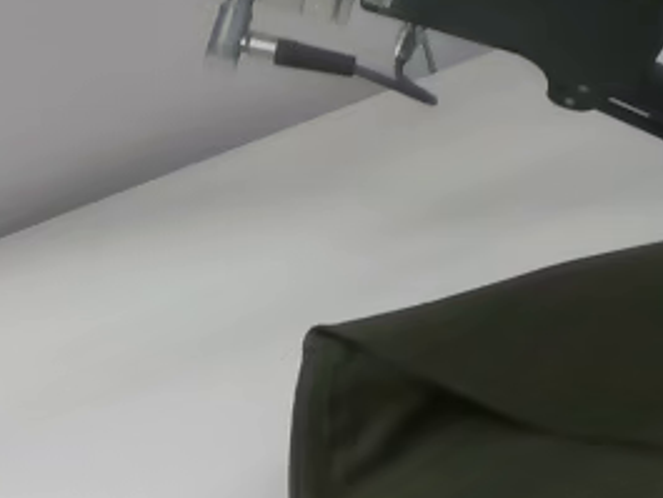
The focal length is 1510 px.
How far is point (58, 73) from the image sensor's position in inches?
32.60

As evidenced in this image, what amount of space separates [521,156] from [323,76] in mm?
190

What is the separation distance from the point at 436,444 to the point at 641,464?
0.07 metres

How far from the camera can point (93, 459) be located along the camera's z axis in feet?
1.86

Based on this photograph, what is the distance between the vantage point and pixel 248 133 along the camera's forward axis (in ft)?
2.86

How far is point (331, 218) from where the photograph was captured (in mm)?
715

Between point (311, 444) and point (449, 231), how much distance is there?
17.7cm

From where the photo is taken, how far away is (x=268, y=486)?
20.16 inches

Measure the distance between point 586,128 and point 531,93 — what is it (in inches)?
2.95

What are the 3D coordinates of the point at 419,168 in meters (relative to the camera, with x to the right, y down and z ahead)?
(0.043, -0.039, 0.740)

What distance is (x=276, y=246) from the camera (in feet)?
2.30

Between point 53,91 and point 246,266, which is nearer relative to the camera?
point 246,266

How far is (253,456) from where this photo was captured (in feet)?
1.75

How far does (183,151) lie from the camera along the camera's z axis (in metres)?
0.86

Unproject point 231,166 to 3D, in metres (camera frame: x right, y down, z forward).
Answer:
(-0.054, -0.045, 0.825)

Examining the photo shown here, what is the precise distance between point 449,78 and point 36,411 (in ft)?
1.15

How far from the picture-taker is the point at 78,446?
0.58m

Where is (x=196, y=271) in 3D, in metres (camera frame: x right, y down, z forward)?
(-0.063, 0.010, 0.704)

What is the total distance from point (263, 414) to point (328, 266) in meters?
0.12
